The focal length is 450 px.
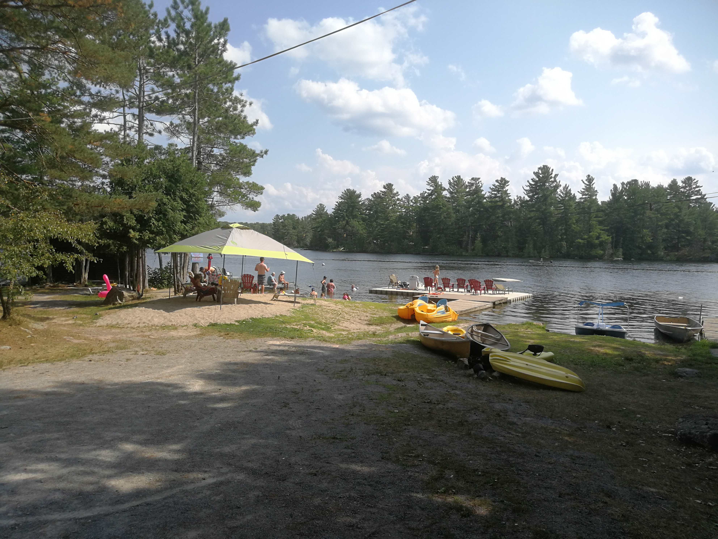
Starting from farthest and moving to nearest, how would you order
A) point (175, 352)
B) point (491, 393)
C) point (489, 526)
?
point (175, 352), point (491, 393), point (489, 526)

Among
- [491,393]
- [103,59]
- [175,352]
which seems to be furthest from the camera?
[103,59]

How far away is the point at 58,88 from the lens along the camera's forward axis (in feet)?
54.5

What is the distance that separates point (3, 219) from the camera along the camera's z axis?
9.51m

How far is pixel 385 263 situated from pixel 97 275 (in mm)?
56291

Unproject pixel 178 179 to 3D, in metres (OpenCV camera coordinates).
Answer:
(-7.62, -3.81, 19.03)

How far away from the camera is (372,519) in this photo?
357 cm

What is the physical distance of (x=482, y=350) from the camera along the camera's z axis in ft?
34.5

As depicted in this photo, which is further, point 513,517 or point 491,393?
point 491,393

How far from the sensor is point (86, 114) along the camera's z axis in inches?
704

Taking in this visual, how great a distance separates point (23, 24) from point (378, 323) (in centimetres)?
1403

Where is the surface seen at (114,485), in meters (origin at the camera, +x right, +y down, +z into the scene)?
(-2.12, 1.87, 3.91)

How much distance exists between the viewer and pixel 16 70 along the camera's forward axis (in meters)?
14.2

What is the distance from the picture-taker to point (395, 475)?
4.38m

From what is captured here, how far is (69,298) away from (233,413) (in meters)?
15.8

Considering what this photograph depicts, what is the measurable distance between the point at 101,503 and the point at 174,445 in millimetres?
1218

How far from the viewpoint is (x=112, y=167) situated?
17.0 m

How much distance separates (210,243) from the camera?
1500 cm

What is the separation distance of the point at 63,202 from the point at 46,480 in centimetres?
1452

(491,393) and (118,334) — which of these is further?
(118,334)

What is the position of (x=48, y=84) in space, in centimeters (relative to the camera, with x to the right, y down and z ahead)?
(-1071, -638, 1554)

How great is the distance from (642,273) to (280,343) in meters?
60.6

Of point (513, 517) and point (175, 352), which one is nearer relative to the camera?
point (513, 517)
